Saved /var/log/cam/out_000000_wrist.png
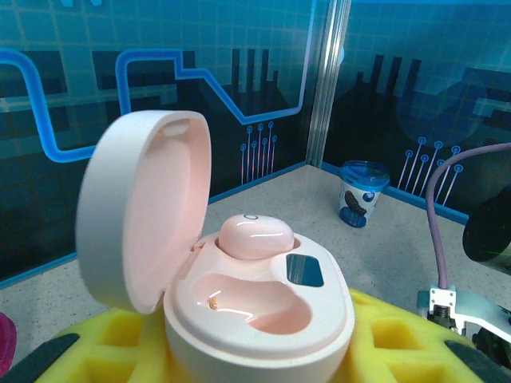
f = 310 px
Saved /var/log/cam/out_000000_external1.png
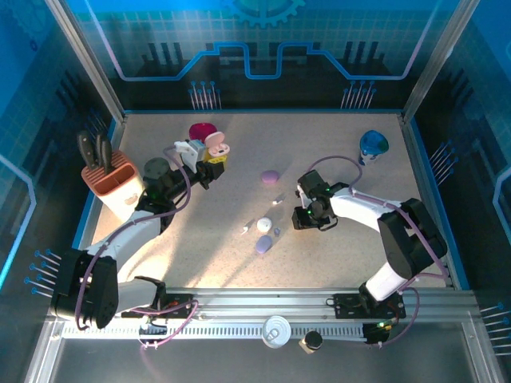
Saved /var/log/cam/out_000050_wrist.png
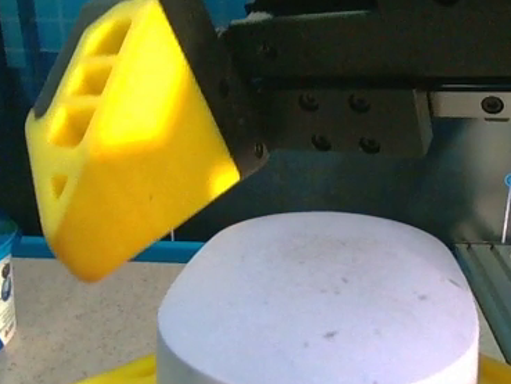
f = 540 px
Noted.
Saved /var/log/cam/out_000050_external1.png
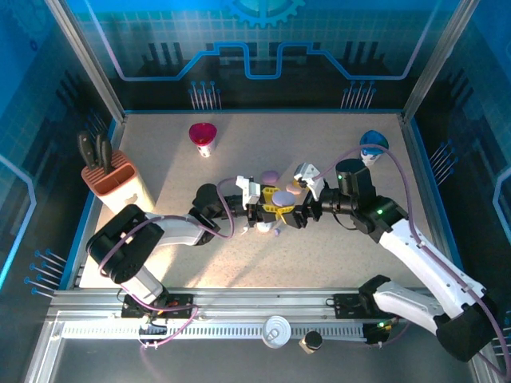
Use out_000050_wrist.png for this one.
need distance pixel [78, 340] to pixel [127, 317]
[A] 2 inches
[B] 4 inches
[A] 2 inches
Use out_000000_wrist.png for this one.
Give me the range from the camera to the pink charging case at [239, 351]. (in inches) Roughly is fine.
2 inches
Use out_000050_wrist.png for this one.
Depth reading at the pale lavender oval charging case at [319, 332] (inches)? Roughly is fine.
2 inches
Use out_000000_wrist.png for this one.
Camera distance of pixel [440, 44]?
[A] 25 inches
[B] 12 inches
[A] 25 inches
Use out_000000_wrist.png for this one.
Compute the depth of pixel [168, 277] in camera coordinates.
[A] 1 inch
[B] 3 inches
[B] 3 inches
